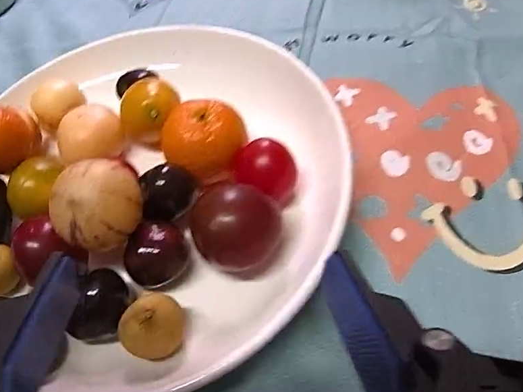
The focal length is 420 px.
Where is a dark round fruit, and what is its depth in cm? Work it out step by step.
Pixel: (157, 250)
Edges: (123, 254), (189, 254)
Apparent size = 189 − 123 = 66 px
Physical size ≈ 2.9 cm
Distance from the camera = focal length × physical size / apparent size = 420 × 2.9 / 66 = 18.5 cm
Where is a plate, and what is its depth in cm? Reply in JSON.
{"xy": [232, 317], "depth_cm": 16.9}
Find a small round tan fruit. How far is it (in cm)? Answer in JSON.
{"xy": [153, 323], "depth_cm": 15.4}
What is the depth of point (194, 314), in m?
0.18
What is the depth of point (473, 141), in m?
0.21
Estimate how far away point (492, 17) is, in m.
0.27
